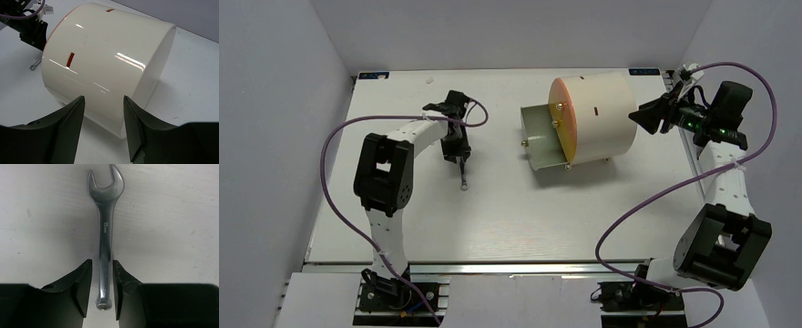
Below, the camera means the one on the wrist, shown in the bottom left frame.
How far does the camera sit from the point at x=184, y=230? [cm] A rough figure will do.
14
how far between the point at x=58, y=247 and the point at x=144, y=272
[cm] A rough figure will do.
11
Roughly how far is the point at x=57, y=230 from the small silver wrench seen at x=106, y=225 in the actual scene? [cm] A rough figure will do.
5
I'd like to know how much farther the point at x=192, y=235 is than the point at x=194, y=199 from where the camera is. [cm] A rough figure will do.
2
